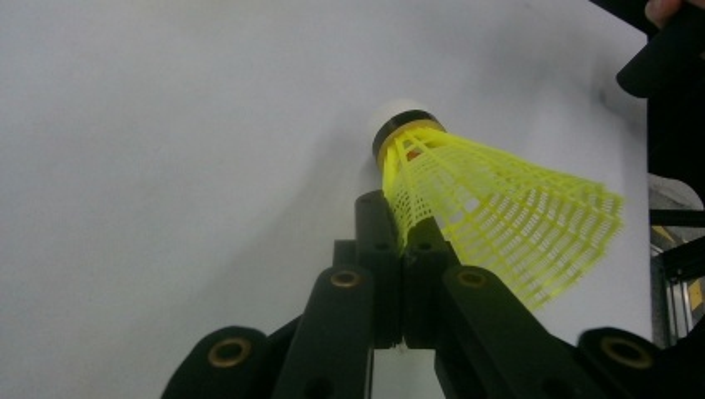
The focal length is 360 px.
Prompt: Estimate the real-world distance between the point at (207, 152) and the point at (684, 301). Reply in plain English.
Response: Straight-line distance, the point at (207, 152) to the point at (684, 301): 58.2 in.

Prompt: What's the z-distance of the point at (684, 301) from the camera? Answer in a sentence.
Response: From where the picture was taken, the point at (684, 301) is about 43.3 in away.

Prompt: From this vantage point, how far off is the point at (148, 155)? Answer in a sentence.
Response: The point at (148, 155) appears at a camera distance of 5.0 in.

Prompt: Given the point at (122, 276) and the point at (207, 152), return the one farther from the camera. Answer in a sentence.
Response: Between the point at (122, 276) and the point at (207, 152), the greater distance from the camera belongs to the point at (207, 152).

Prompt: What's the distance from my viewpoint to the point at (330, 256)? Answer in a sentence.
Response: Along the camera's viewing axis, the point at (330, 256) is 5.0 in out.

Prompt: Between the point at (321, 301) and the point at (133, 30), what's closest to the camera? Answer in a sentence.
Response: Between the point at (321, 301) and the point at (133, 30), the one that comes first in depth is the point at (321, 301).

